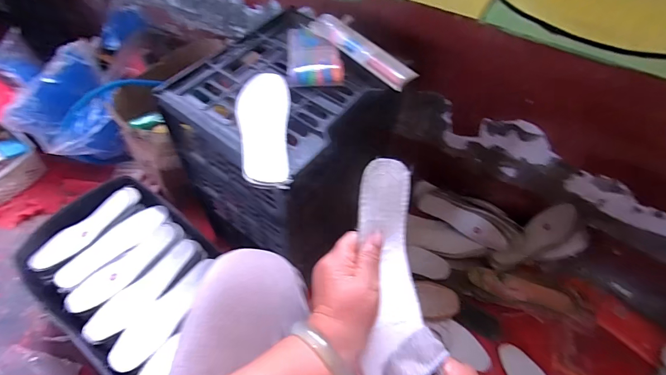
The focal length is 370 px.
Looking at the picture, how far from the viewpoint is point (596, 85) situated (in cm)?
63.9

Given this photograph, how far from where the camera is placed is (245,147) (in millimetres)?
469

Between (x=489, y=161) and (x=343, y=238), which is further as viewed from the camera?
(x=489, y=161)

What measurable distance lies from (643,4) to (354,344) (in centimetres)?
64.0

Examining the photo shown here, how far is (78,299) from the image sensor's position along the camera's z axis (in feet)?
2.191

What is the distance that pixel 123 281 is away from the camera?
27.96 inches

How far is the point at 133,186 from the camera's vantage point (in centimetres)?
81.7

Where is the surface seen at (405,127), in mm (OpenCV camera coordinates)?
(177, -149, 907)

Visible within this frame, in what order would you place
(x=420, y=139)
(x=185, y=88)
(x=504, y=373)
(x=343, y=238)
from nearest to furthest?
1. (x=343, y=238)
2. (x=185, y=88)
3. (x=504, y=373)
4. (x=420, y=139)

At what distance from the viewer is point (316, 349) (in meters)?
0.314

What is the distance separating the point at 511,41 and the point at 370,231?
49.9cm

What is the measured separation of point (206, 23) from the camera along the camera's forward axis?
1.038 m

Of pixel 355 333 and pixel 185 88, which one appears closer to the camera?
pixel 355 333

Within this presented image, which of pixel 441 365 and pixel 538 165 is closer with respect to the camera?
pixel 441 365

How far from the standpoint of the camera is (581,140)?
2.366 feet

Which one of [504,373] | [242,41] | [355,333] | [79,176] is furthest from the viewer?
[79,176]

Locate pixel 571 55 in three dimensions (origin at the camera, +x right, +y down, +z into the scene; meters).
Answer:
(0.396, -0.220, 0.623)

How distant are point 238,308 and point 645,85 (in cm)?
70.0

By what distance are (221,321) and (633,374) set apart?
2.915 feet

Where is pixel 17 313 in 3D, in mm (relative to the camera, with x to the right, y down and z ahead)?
(-728, 291, 820)

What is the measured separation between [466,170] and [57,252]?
3.048 ft

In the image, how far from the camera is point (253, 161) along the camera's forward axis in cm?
45.4

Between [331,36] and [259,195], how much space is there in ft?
0.981
